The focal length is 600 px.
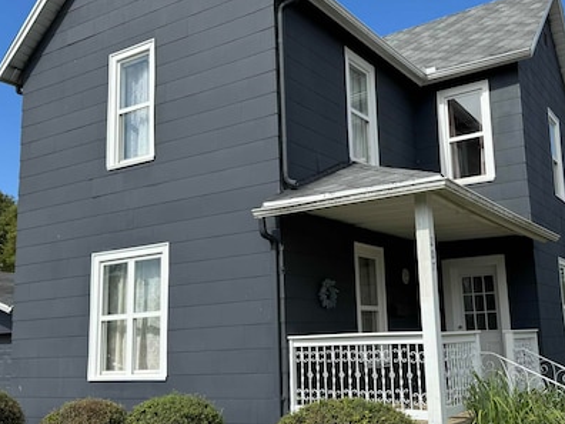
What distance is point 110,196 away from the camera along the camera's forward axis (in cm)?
892

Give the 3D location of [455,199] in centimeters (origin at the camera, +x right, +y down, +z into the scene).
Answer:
(186, -14, 632)

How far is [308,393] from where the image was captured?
269 inches

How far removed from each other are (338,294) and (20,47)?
6725 millimetres

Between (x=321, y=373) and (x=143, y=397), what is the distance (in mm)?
2398

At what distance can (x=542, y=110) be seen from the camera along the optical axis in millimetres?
11181

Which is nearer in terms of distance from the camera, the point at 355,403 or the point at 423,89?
the point at 355,403

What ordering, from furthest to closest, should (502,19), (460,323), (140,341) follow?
(502,19), (460,323), (140,341)

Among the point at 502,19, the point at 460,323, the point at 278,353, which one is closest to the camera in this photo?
the point at 278,353

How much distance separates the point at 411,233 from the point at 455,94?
9.92 feet

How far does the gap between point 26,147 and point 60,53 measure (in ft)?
5.33

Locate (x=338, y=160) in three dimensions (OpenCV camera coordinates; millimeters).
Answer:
(803, -724, 8469)

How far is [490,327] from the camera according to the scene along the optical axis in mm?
9602

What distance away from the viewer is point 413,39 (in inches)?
524

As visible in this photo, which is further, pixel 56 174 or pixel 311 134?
pixel 56 174

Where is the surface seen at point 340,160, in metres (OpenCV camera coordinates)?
(0.83, -0.73, 8.51)

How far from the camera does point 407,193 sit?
5988mm

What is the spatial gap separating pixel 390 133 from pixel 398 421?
585 cm

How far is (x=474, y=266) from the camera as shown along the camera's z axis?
970cm

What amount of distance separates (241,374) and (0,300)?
6.56 m

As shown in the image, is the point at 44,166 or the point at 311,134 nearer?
the point at 311,134

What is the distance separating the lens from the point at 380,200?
659cm

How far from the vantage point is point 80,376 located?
8702 mm
